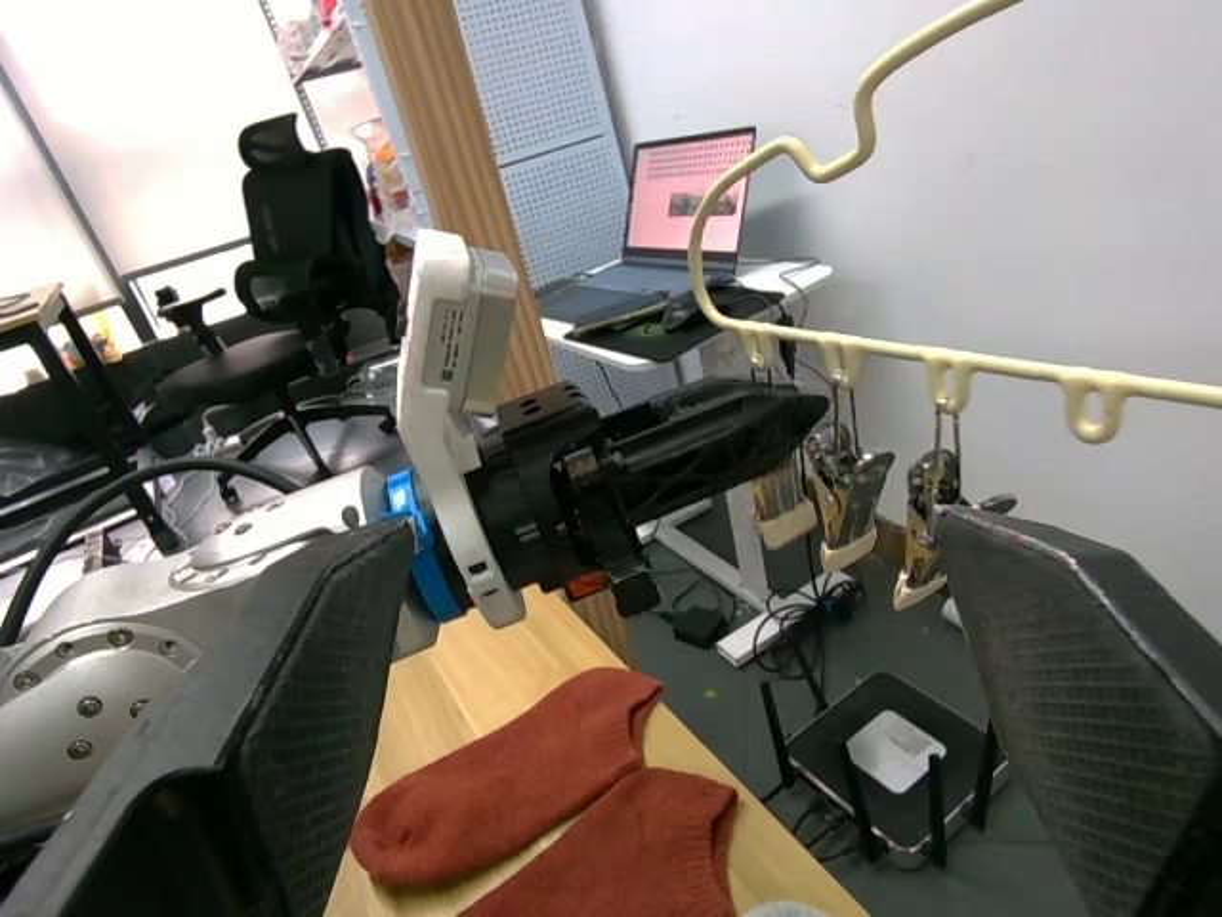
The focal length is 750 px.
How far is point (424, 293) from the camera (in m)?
0.200
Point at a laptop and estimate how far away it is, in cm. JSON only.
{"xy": [676, 170], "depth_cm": 136.6}
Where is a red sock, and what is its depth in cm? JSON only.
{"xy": [468, 810], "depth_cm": 40.8}
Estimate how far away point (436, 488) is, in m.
0.226
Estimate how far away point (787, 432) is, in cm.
24.6
